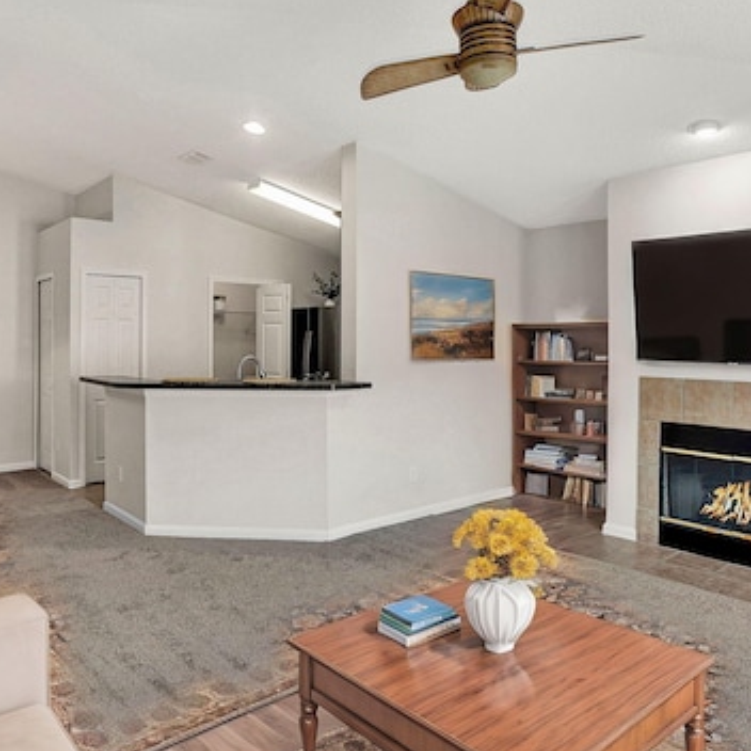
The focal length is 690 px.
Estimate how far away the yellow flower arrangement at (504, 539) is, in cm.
198.2
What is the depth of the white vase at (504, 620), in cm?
196.1
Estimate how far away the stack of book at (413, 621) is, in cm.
210.2
